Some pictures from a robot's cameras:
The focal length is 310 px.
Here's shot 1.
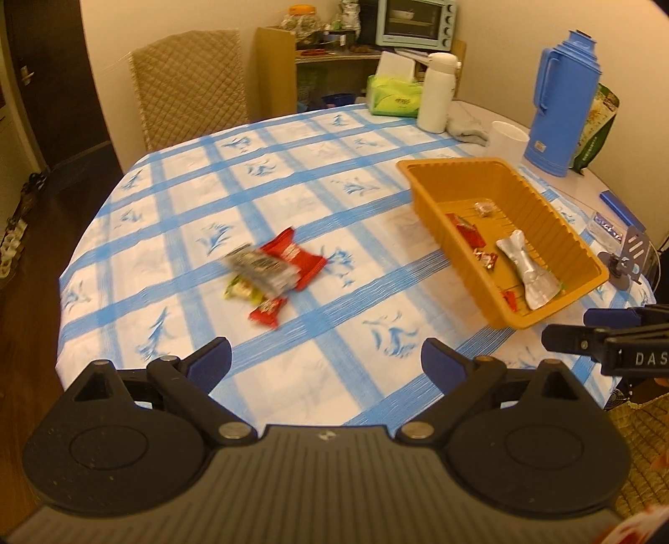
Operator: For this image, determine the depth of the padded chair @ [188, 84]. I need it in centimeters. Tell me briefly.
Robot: I'd estimate 95.0 cm.
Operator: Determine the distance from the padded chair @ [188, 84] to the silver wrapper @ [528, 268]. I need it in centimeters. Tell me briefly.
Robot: Just about 120.1 cm.
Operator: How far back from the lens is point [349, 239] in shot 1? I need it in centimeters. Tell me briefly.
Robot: About 39.6 cm from the camera.
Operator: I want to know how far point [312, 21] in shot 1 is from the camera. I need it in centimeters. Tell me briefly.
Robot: Looks like 99.4 cm.
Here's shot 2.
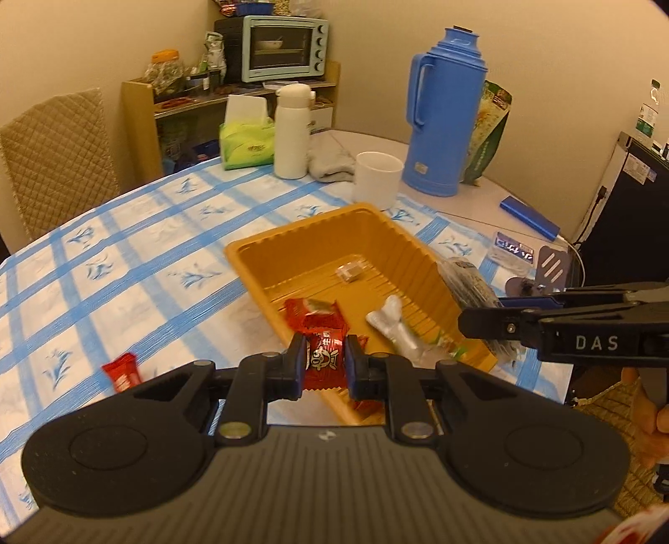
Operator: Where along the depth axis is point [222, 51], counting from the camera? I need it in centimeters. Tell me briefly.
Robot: Estimated at 102.9 cm.
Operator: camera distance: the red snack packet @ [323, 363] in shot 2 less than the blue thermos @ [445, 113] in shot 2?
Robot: Yes
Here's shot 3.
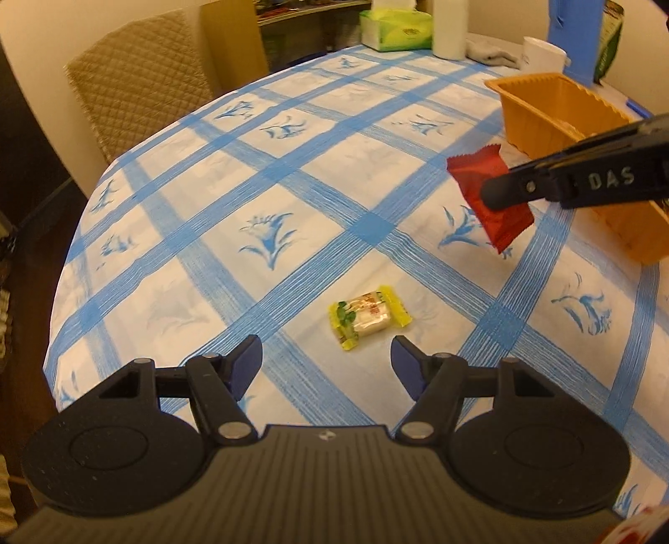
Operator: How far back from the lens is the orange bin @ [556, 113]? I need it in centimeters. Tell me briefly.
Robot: Roughly 31.7 cm.
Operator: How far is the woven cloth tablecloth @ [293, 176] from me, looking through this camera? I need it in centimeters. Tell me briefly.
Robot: Maybe 28.6 cm.
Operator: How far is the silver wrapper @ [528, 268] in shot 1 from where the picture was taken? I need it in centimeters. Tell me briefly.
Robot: I'd estimate 34.2 cm.
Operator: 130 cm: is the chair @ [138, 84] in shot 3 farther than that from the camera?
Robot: No
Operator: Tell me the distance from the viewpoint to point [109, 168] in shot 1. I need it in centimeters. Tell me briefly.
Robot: Around 192.6 cm.
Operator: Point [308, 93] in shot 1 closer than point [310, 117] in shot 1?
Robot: No
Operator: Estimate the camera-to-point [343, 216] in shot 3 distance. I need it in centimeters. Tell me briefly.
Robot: Around 24.7 cm.
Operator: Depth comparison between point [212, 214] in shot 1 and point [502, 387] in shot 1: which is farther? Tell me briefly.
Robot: Point [212, 214] in shot 1 is farther.
